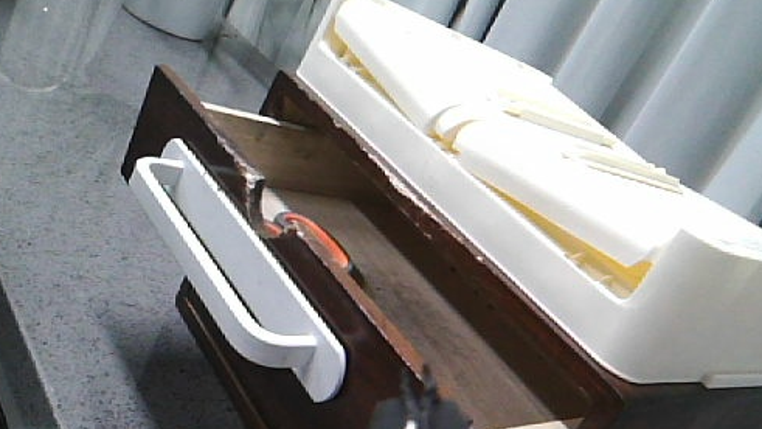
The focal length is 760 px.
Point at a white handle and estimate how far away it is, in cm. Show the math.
Position in the image: (208, 209)
Opposite edges: (204, 301), (270, 252)
Size in pixels = √((270 − 204)² + (301 − 252)²) = 82 px
Real size ≈ 4.0 cm
Distance = focal length × real size / size in pixels = 760 × 4.0 / 82 = 37.1 cm
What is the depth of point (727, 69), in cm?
84.6
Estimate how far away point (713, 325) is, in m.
0.359
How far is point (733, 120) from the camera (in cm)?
86.2
